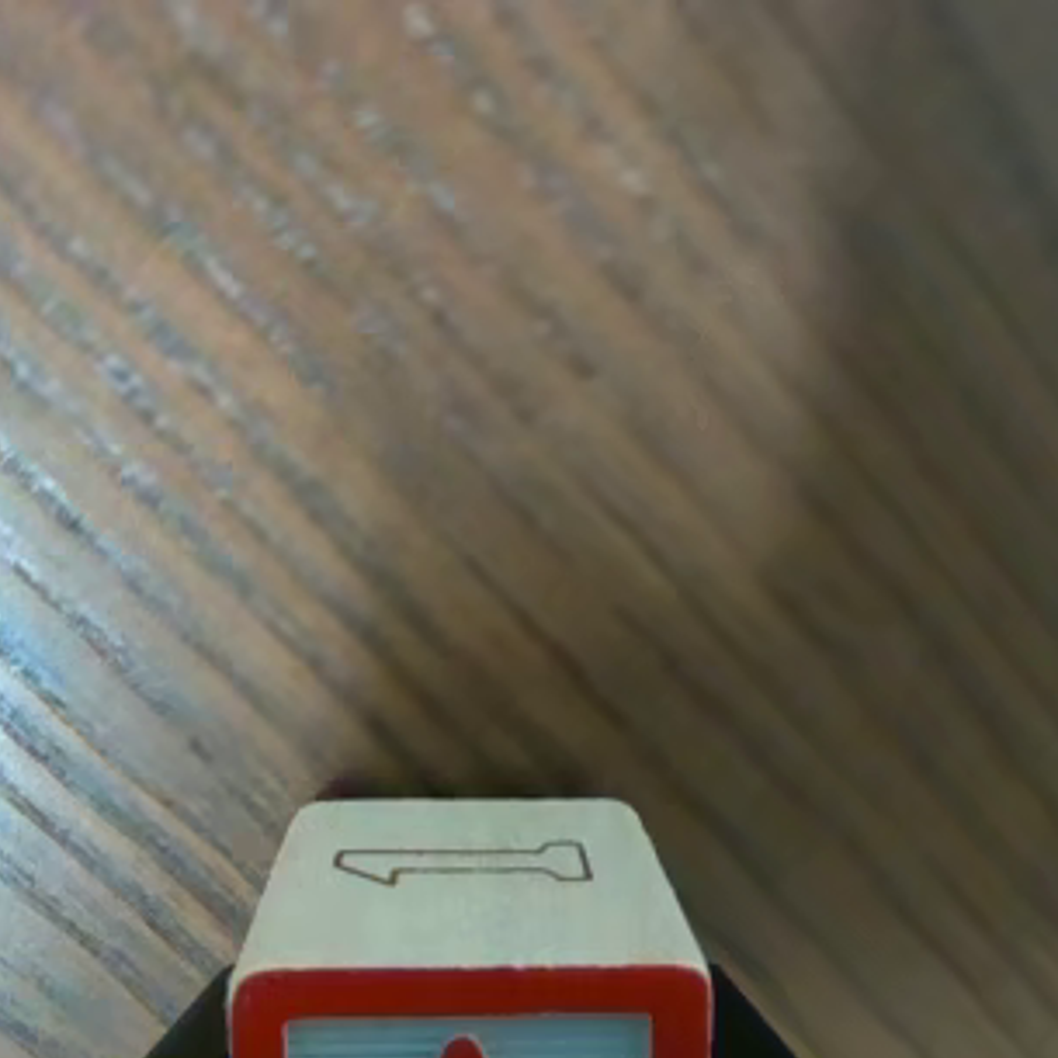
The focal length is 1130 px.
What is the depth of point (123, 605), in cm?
9.5
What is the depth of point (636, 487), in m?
0.100
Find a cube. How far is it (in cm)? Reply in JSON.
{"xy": [473, 973], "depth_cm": 7.0}
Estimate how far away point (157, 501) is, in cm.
9.4
